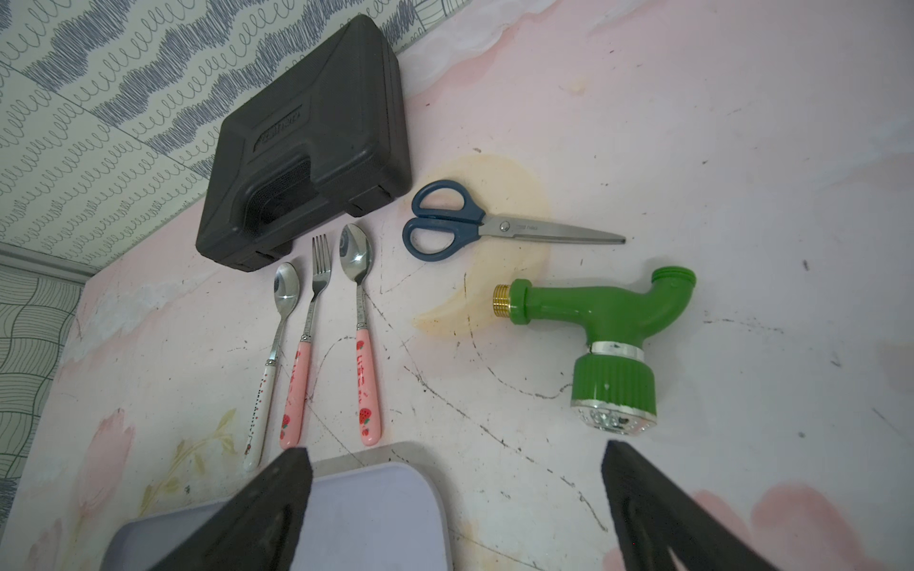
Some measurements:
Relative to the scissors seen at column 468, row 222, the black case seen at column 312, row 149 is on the left in the image.
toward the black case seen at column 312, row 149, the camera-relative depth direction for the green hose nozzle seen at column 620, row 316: farther
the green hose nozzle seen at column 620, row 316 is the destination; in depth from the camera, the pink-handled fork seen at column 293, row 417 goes closer
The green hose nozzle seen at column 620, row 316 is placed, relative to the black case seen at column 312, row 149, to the right in this shot.
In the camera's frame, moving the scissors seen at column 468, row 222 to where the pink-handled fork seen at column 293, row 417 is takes 14.5 centimeters left, 14.9 centimeters down and 1.4 centimeters forward.
